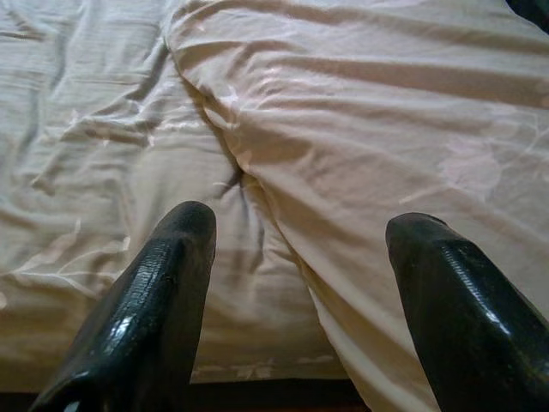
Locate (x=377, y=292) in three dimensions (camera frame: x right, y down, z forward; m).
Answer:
(0.075, 0.065, 0.258)

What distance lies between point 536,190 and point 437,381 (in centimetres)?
26.3

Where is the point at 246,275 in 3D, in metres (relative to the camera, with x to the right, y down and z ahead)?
(-0.030, 0.070, 0.350)

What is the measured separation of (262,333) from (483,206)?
0.228 m

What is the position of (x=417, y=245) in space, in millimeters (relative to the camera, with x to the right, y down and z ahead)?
(34, 10, 84)

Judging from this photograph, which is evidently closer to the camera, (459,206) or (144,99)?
(459,206)

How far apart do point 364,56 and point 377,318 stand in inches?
10.53

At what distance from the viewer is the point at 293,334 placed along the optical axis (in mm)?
345

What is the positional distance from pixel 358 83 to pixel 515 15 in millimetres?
227

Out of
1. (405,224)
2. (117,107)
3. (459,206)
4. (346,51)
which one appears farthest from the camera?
(117,107)

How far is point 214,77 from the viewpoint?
0.401 meters

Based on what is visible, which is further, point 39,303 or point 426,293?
point 39,303

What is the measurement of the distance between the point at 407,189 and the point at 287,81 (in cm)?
16.7

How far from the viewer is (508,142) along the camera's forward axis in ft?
0.969

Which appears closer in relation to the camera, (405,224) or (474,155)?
(405,224)

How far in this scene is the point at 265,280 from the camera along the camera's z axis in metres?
0.349

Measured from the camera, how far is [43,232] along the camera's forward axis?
36.0cm

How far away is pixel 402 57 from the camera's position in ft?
1.189

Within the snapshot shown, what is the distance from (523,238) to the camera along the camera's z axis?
0.252 metres

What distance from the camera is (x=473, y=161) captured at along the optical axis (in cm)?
28.7

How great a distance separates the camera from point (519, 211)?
0.262m

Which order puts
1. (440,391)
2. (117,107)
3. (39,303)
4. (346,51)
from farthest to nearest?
1. (117,107)
2. (346,51)
3. (39,303)
4. (440,391)

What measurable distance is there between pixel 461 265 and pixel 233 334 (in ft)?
1.007
